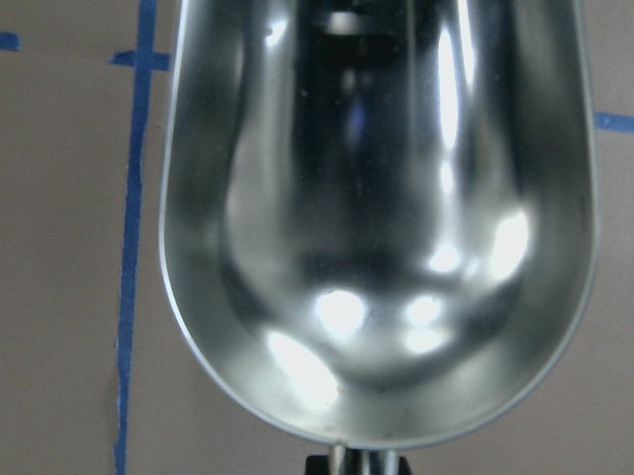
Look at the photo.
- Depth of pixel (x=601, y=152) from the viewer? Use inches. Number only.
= 11.3
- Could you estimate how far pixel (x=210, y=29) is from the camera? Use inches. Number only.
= 7.0
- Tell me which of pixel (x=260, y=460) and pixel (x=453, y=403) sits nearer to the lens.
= pixel (x=453, y=403)
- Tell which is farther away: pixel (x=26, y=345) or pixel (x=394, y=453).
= pixel (x=26, y=345)
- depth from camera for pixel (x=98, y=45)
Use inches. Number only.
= 10.5
